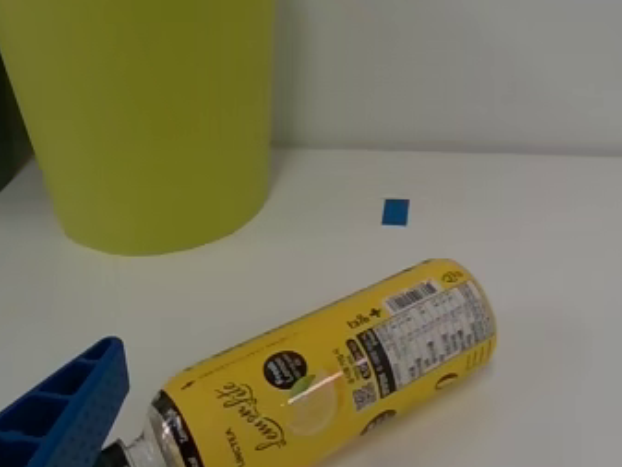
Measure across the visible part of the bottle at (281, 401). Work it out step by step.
Actual span ~ 6.1 cm
Edges: (251, 341), (313, 465)
Apparent span = sqrt((313 - 251)**2 + (465 - 341)**2) = 139 px
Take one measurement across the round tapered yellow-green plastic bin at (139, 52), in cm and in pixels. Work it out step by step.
Actual span ~ 16.7 cm
Edges: (6, 64), (270, 64)
Apparent span = 270 - 6 = 264 px
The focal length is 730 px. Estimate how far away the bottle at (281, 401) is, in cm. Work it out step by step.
Distance from the camera = focal length * actual span / apparent span = 730 * 6.1 / 139 = 32.0 cm
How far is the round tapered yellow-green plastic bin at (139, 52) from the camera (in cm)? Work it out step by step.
Distance from the camera = focal length * actual span / apparent span = 730 * 16.7 / 264 = 46.2 cm
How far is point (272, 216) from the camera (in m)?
0.548
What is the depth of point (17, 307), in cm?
44.6
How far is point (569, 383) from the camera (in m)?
0.399
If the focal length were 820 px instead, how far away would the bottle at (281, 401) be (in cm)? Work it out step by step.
Distance from the camera = focal length * actual span / apparent span = 820 * 6.1 / 139 = 36.0 cm
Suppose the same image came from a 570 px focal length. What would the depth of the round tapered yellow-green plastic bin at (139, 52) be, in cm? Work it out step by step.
Distance from the camera = focal length * actual span / apparent span = 570 * 16.7 / 264 = 36.1 cm
